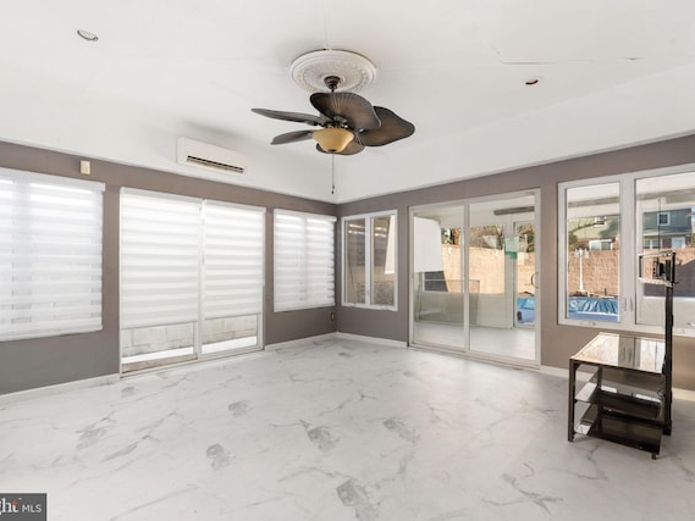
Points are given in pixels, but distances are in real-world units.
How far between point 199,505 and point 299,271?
437 cm

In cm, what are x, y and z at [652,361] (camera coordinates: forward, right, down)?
(258, 221, 73)

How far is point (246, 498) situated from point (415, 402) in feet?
6.15

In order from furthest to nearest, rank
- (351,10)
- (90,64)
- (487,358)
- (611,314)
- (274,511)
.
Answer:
(487,358) > (611,314) > (90,64) > (351,10) > (274,511)

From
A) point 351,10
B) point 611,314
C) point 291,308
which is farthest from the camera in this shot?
point 291,308

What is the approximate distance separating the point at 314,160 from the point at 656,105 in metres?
4.49

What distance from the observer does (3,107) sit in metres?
3.45

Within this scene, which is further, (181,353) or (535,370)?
(181,353)

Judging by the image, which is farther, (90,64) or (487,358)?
(487,358)

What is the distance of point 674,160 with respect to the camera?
3561mm

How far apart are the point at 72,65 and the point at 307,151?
3095 mm

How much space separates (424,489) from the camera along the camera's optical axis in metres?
2.11

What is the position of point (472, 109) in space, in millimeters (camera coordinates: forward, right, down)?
(4181, 1450, -1762)

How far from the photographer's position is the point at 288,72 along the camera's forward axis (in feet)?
11.2

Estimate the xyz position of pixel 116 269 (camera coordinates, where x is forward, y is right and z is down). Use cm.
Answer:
(423, -267, 10)

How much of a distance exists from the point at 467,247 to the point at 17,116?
17.6ft

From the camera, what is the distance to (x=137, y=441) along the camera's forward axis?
2.73 m

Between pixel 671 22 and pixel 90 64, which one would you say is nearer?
pixel 671 22

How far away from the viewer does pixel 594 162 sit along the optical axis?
13.3ft

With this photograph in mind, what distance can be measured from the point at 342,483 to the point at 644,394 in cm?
260

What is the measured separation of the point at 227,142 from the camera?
5077 mm

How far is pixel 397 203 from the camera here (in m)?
5.99

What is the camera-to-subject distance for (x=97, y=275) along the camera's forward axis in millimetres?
4095
